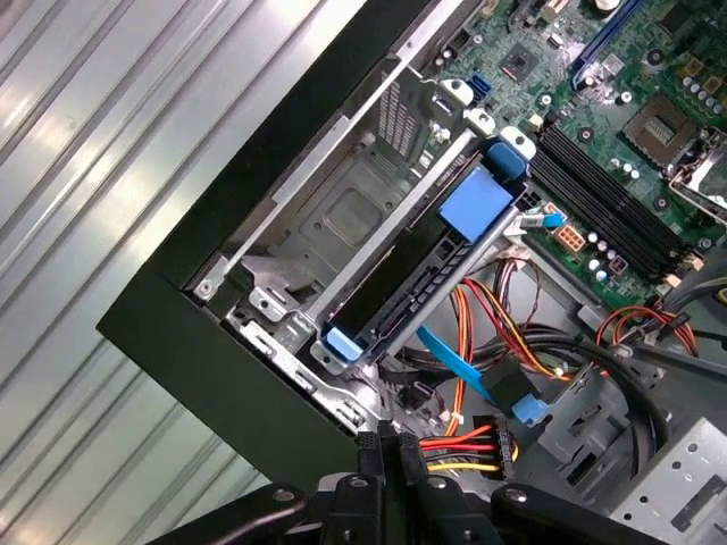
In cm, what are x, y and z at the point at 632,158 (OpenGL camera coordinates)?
(19.8, 8.8, -32.7)

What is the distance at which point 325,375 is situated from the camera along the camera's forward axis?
0.652 ft

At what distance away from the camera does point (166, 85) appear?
0.351 meters

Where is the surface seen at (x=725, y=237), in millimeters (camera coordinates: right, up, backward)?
(272, 31, -333)

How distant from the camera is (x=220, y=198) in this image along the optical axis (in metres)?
0.178

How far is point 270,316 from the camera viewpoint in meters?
0.194

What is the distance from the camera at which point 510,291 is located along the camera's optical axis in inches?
13.48

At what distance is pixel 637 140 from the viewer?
12.76 inches

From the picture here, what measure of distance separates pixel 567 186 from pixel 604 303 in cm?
9.3

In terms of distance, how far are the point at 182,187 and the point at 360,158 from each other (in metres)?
0.143

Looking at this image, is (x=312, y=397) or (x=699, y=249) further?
(x=699, y=249)

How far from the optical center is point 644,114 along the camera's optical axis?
0.323m

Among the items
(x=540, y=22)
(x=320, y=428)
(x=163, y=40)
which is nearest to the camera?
(x=320, y=428)

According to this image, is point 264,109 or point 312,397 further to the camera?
point 264,109

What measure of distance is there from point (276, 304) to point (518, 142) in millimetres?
126

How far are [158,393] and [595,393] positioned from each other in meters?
0.326

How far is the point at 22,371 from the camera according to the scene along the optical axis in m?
0.363

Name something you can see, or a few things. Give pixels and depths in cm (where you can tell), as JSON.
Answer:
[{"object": "disk", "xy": [409, 278], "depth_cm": 19.8}, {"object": "flat blue data cable", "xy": [466, 368]}]
